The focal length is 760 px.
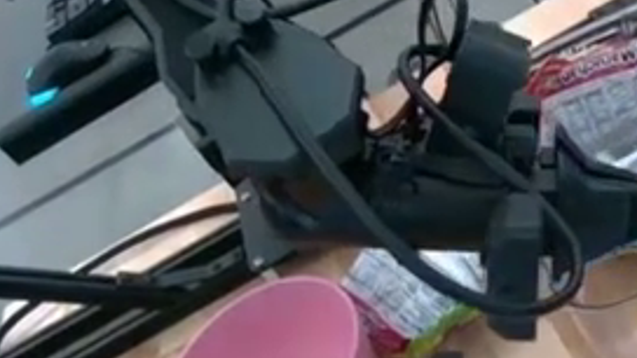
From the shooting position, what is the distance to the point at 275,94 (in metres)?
0.310

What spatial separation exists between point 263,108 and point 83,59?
33.36 inches

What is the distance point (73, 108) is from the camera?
1.098 m

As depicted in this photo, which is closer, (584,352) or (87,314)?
(584,352)

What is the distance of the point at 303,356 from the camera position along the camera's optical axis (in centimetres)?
56.5

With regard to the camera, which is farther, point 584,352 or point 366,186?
point 584,352

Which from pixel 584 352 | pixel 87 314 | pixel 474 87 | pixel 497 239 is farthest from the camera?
pixel 87 314

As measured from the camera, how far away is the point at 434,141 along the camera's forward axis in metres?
0.354

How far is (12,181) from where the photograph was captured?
3.294 metres

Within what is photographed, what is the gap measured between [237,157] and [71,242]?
251.9cm

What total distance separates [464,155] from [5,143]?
89.5 centimetres

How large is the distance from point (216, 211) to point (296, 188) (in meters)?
0.495

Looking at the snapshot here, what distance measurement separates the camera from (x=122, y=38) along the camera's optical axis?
3.748ft

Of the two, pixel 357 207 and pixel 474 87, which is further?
pixel 474 87

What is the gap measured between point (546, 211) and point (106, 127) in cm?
312.6

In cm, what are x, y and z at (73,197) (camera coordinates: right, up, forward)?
(-83.8, -7.9, 294.1)

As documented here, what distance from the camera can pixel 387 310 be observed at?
537 mm

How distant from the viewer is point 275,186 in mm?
331

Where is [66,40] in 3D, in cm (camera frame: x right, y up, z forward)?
(-33.7, 18.6, 117.9)

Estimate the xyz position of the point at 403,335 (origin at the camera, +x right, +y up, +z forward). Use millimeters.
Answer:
(58, -107, 512)

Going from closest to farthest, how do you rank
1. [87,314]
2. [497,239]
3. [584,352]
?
[497,239] < [584,352] < [87,314]

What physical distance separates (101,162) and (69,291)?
244.0 centimetres

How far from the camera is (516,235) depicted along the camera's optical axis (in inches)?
11.23
